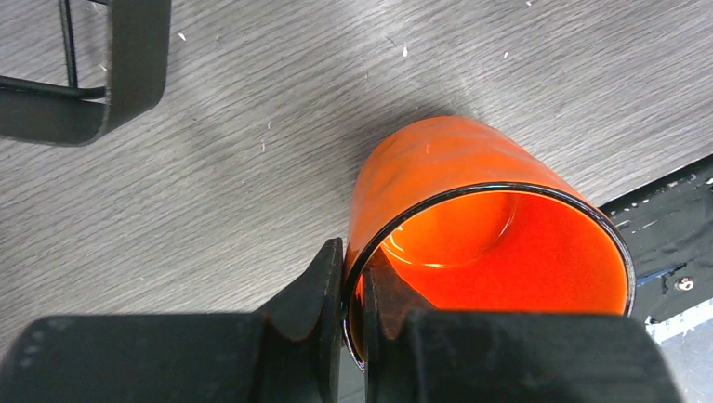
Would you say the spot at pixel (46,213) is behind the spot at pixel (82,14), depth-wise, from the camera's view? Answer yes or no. yes
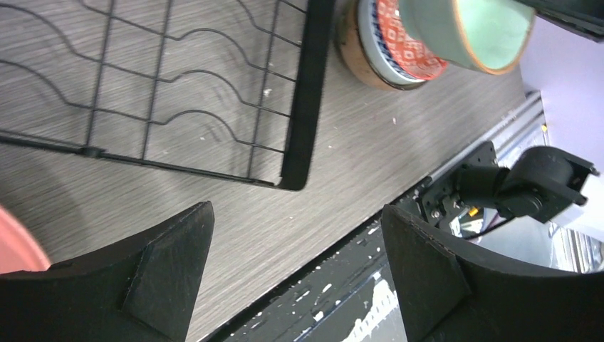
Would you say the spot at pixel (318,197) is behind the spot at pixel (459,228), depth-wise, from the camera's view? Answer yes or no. no
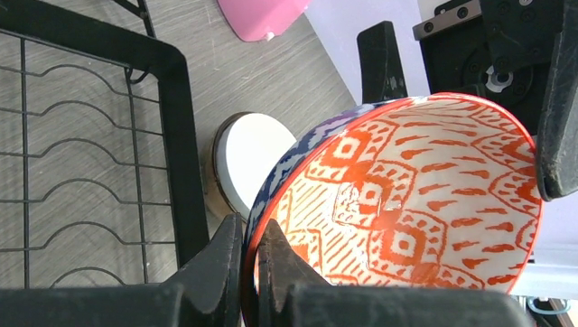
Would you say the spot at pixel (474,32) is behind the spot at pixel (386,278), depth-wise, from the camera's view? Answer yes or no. yes
